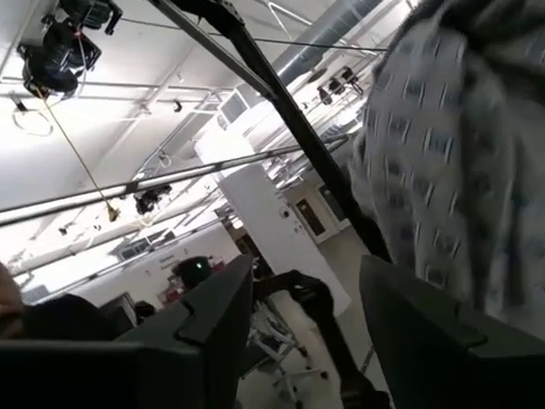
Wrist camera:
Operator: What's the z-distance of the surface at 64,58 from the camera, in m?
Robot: 2.20
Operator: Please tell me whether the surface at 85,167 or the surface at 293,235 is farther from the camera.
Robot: surface at 293,235
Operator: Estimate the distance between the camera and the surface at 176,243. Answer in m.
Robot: 5.54
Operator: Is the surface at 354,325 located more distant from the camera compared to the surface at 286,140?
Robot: No.
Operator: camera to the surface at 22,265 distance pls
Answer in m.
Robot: 4.92
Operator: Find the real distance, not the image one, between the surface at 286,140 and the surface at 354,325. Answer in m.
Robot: 2.69
